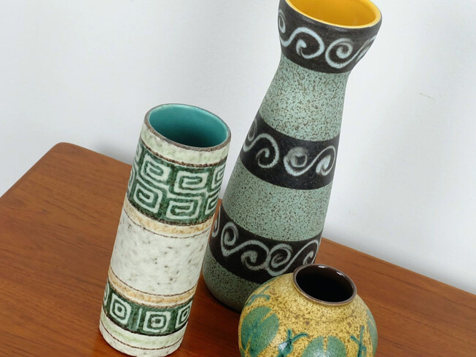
Prompt: How far from the camera would you say the ceramic vase base near x=136, y=349 is? I need it in inches. Number only.
Response: 39.0

Prompt: Estimate how far from the lens the tall bottle-shaped vase near x=290, y=145 is. I need it in inches. Number only.
Response: 37.9

Prompt: Hey, which is nearer the camera, pixel x=203, y=201 or pixel x=145, y=2?
Response: pixel x=203, y=201

Prompt: Work out which of pixel x=326, y=79 and pixel x=442, y=55 is closer to the camera.
Response: pixel x=326, y=79

Prompt: How far off is the vase neck near x=321, y=27 from the ceramic vase base near x=136, y=349? I need it in inches. Number only.
Response: 12.3

Prompt: Could you work out the distance between the vase rim near x=329, y=2 and the tall bottle-shaped vase near x=290, y=145? I need it in inches. Number only.
Response: 5.2

Prompt: Estimate how far pixel x=326, y=79 lies from pixel x=145, y=2 in the physical scene. I need it in inches. Number only.
Response: 11.6

